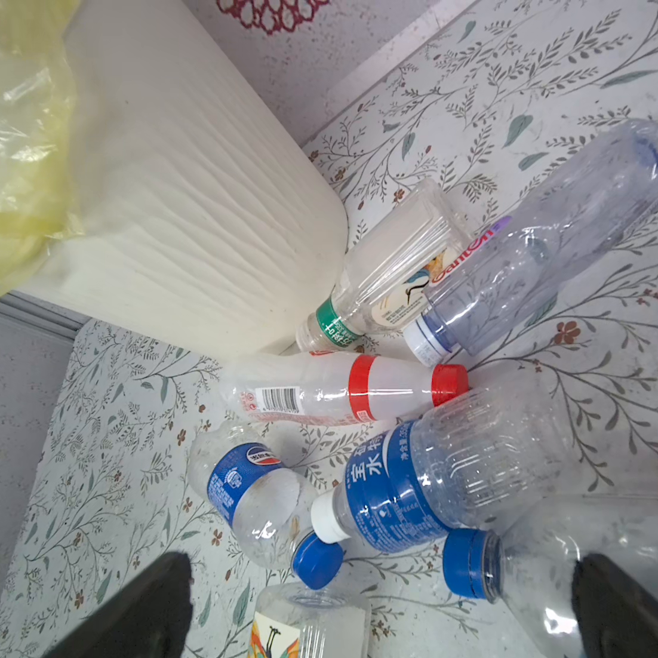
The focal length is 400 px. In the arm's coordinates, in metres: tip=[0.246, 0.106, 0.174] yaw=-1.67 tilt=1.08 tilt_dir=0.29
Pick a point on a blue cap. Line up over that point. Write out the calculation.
Blue cap: pixel (319, 558)
Where the gripper would land: (528, 575)
Offset right in the picture ≈ -0.137 m
Offset up in the picture ≈ 0.011 m
Picture right, in the arm's axes = (cos(yaw), sin(yaw)) = (cos(-1.67), sin(-1.67)) = (-0.099, -0.995)
Picture up, in the arm's axes = (-sin(yaw), cos(yaw)) = (0.995, -0.099)
Move = offset right × picture right + offset up × picture up = -0.137 × (-0.099, -0.995) + 0.011 × (0.995, -0.099) = (0.025, 0.135) m
Goal = tip + move = (0.246, 0.106) + (0.025, 0.135) = (0.271, 0.241) m
Length of the move = √(0.025² + 0.135²) = 0.137 m
Lined up already (within 0.02 m)? 0.137 ≥ 0.02, so no
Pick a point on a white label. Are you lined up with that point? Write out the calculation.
White label: pixel (279, 396)
Where the gripper would land: (528, 575)
Offset right in the picture ≈ -0.165 m
Offset up in the picture ≈ 0.113 m
Picture right, in the arm's axes = (cos(yaw), sin(yaw)) = (cos(-1.67), sin(-1.67)) = (-0.099, -0.995)
Picture up, in the arm's axes = (-sin(yaw), cos(yaw)) = (0.995, -0.099)
Move = offset right × picture right + offset up × picture up = -0.165 × (-0.099, -0.995) + 0.113 × (0.995, -0.099) = (0.129, 0.153) m
Goal = tip + move = (0.246, 0.106) + (0.129, 0.153) = (0.375, 0.259) m
Length of the move = √(0.129² + 0.153²) = 0.200 m
Lined up (within 0.02 m)? 0.200 ≥ 0.02, so no
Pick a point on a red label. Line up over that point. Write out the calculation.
Red label: pixel (359, 374)
Where the gripper would land: (528, 575)
Offset right in the picture ≈ -0.097 m
Offset up in the picture ≈ 0.117 m
Picture right, in the arm's axes = (cos(yaw), sin(yaw)) = (cos(-1.67), sin(-1.67)) = (-0.099, -0.995)
Picture up, in the arm's axes = (-sin(yaw), cos(yaw)) = (0.995, -0.099)
Move = offset right × picture right + offset up × picture up = -0.097 × (-0.099, -0.995) + 0.117 × (0.995, -0.099) = (0.126, 0.085) m
Goal = tip + move = (0.246, 0.106) + (0.126, 0.085) = (0.372, 0.191) m
Length of the move = √(0.126² + 0.085²) = 0.152 m
Lined up already (within 0.02 m)? 0.152 ≥ 0.02, so no
